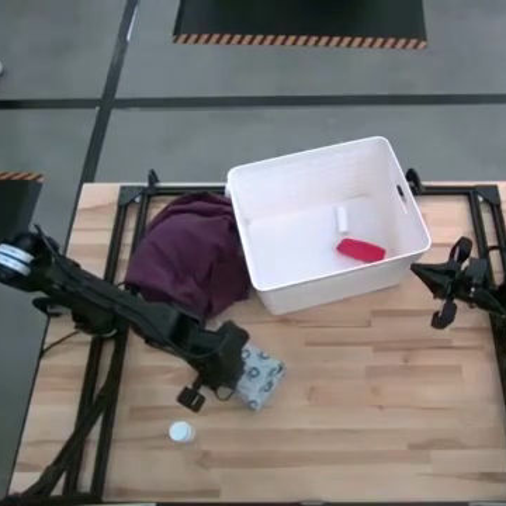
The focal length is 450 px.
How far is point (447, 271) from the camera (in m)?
0.87
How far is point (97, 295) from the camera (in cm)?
69.7
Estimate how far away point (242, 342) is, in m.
0.91
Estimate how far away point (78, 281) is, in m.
0.68
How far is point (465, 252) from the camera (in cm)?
86.9
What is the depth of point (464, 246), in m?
0.87
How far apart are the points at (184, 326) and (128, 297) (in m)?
0.11
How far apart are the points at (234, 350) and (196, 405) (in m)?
0.15
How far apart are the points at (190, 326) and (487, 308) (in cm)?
55.3
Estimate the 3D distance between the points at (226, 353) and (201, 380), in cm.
14.2
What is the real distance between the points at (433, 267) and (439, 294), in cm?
5.2
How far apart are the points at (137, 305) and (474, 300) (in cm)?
60.8
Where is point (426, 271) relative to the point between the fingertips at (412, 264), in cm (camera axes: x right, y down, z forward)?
2.3, 1.3, -1.5
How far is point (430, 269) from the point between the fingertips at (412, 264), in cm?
3.6
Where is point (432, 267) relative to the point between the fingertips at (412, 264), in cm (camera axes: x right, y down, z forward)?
3.5, 0.5, -1.1
